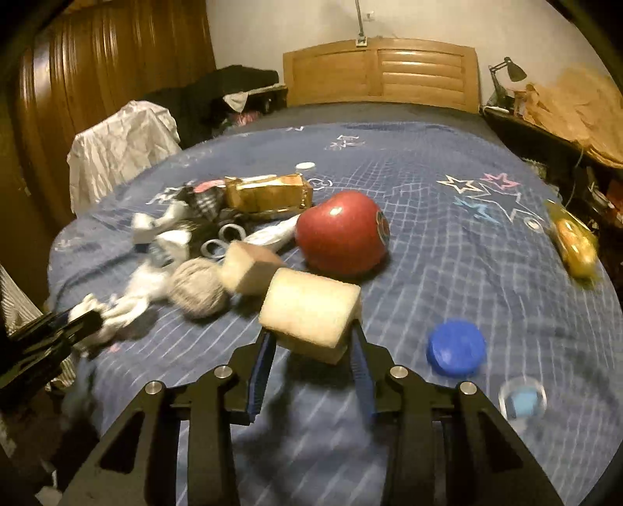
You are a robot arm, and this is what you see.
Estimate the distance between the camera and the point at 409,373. 7.3 cm
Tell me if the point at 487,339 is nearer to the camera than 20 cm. yes
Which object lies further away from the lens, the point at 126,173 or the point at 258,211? the point at 126,173
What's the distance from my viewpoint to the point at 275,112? 153.4 cm
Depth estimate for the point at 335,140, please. 59.3 cm
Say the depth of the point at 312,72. 143.7 cm
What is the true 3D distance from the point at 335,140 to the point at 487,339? 61.7 cm
